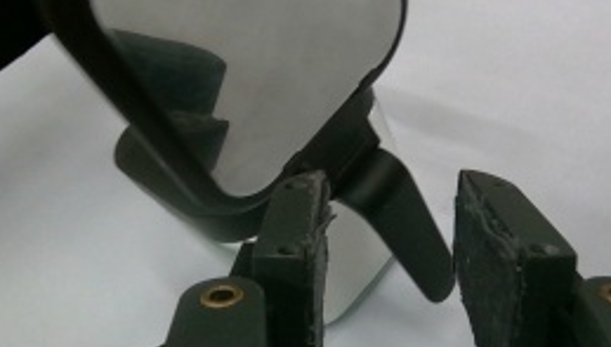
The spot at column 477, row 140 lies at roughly 224 mm from the camera.
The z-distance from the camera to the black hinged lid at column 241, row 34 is 95 mm.
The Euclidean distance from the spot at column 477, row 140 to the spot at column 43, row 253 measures 241 mm.
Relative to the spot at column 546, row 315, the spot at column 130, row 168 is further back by 98 mm.
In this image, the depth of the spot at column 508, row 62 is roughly 247 mm.
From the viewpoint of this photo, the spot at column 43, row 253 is 297 mm away.
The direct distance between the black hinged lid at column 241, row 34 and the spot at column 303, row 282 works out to 47 mm.
